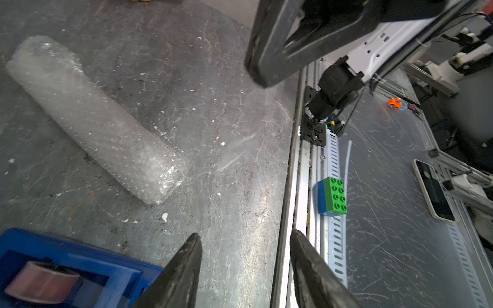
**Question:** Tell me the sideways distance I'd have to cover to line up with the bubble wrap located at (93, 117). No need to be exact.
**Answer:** left: 8 in

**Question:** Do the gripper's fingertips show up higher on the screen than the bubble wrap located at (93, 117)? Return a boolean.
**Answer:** false

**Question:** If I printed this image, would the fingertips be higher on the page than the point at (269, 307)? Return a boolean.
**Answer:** true

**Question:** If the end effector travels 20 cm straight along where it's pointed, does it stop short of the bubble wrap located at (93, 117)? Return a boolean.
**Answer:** false

